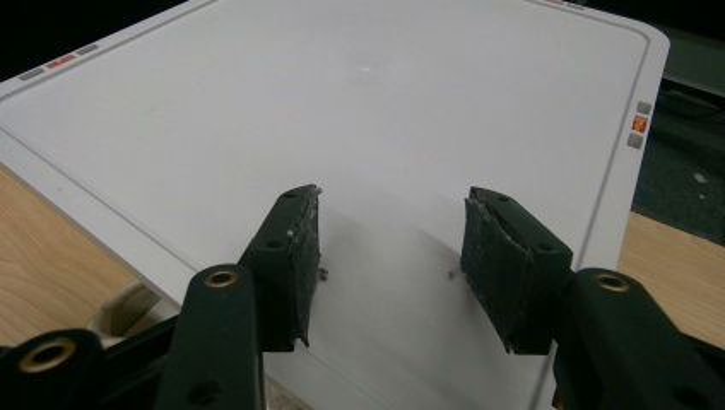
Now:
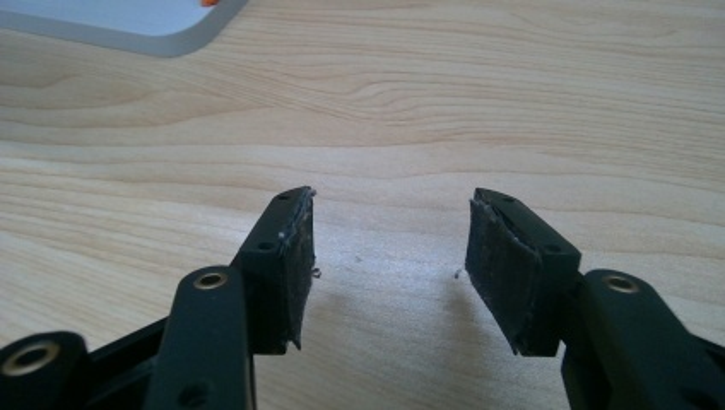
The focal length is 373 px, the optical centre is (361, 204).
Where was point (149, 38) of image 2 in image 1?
out of view
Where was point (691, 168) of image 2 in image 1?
out of view
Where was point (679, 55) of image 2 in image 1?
out of view
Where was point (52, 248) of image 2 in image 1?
out of view
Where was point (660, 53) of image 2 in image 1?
out of view
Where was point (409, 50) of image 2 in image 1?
out of view
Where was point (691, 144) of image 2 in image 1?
out of view
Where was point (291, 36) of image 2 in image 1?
out of view
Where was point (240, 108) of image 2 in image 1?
out of view
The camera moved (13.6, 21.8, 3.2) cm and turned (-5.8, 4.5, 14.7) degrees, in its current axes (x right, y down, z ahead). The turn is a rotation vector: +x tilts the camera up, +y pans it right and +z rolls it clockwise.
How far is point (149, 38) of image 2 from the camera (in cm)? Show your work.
Match in image 1: out of view, so can't triangulate
Depth by eye ≈ 18.4 cm
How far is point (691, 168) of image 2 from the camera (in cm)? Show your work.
Match in image 1: out of view, so can't triangulate
Depth by eye ≈ 13.6 cm
